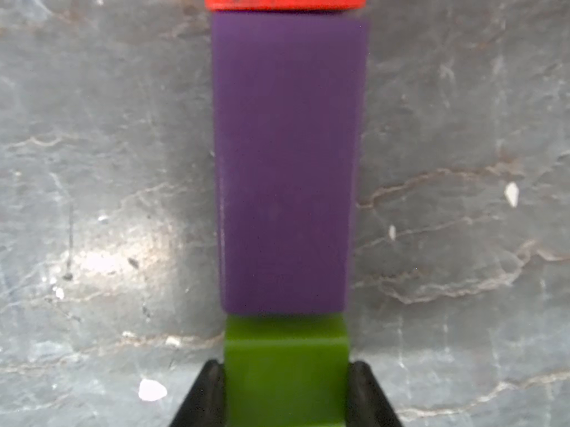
1. how much to nudge the hand left or right for the green square block
Roughly 0.3 cm left for the green square block.
